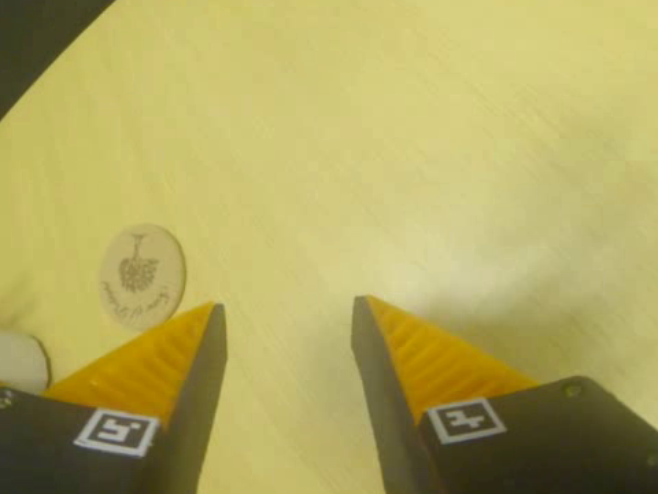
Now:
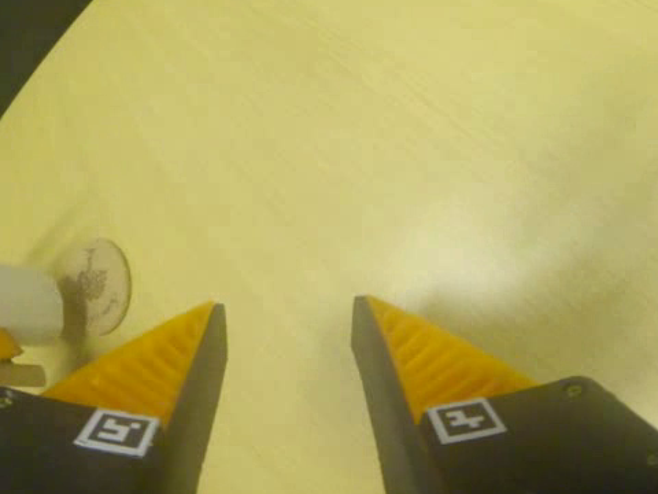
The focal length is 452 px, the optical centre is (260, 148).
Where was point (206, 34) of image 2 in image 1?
[286, 13]
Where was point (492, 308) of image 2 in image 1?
[579, 320]
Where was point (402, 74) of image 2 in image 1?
[505, 77]
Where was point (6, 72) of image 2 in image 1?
[47, 33]
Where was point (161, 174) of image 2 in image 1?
[227, 155]
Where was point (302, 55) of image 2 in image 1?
[397, 45]
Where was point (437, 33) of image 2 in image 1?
[541, 40]
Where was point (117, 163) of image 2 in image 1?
[174, 138]
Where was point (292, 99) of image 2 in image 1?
[386, 89]
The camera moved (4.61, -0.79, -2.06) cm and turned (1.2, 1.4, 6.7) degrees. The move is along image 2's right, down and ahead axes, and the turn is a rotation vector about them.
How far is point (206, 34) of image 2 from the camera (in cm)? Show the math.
Match in image 1: (286, 13)
Lens distortion: too large to triangulate
Depth ~ 38.7 cm
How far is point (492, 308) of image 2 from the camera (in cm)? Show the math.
Match in image 1: (579, 320)
Lens distortion: too large to triangulate
Depth ~ 17.9 cm
